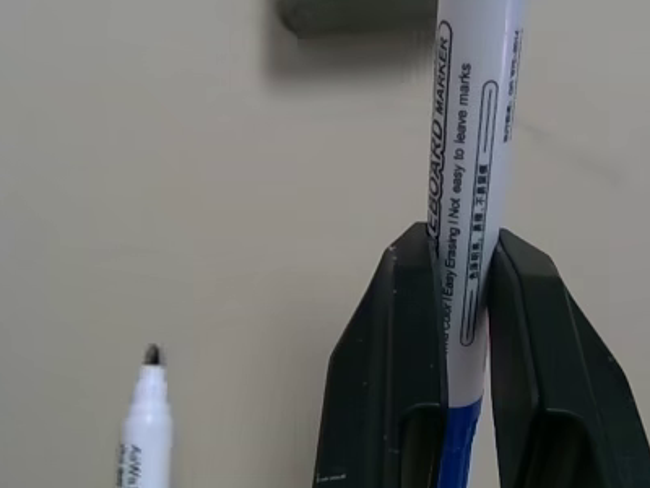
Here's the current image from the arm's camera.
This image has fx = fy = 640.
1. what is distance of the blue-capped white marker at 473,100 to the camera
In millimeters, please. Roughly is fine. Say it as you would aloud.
One hundred millimetres
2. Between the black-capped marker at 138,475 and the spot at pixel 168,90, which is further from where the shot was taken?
The spot at pixel 168,90
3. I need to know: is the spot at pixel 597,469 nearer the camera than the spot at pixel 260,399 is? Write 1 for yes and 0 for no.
1
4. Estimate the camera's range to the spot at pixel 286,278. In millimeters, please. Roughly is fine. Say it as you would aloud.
Two hundred five millimetres
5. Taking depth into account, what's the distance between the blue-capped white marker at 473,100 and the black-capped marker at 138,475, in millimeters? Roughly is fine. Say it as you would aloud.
One hundred forty-three millimetres
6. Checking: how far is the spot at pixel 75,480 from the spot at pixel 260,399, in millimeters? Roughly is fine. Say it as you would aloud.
Sixty millimetres
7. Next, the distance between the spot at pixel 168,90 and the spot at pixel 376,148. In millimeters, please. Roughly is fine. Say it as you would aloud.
Seventy-six millimetres
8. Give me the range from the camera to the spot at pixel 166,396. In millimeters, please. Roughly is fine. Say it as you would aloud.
One hundred ninety-eight millimetres
